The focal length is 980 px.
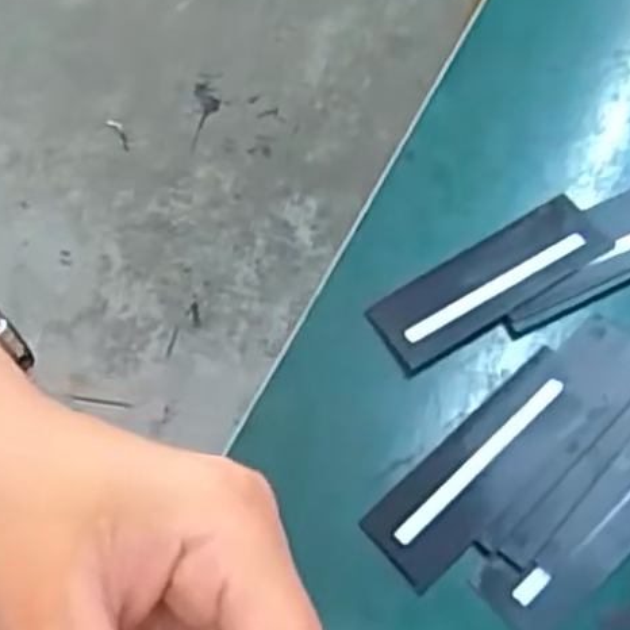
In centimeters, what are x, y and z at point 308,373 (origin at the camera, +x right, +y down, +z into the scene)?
(-0.2, 2.1, 35.9)

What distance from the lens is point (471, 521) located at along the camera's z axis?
33.6cm

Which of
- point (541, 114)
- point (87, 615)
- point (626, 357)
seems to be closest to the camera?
point (87, 615)

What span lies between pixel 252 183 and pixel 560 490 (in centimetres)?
96.6

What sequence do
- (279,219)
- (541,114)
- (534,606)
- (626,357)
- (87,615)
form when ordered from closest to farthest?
1. (87,615)
2. (534,606)
3. (626,357)
4. (541,114)
5. (279,219)

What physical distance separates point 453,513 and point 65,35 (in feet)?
3.965

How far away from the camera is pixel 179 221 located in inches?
48.84

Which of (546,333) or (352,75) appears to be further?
(352,75)

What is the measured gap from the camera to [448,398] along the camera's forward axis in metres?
0.354

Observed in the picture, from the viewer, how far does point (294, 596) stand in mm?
203

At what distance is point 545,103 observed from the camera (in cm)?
41.2

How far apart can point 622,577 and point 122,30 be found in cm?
122.0

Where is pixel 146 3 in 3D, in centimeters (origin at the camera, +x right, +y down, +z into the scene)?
(-24.6, -45.5, 139.4)

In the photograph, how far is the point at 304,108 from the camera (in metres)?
1.325

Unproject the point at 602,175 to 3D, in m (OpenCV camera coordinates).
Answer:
(0.114, -0.056, 0.394)

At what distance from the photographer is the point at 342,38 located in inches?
54.07

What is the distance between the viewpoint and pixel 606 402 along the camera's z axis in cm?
35.0

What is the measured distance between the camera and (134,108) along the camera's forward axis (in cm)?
132.3

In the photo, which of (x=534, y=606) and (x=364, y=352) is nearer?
(x=534, y=606)

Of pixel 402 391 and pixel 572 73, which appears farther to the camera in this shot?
pixel 572 73

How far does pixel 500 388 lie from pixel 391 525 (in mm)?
63

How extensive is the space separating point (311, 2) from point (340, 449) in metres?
1.152

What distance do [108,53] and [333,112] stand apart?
0.337m
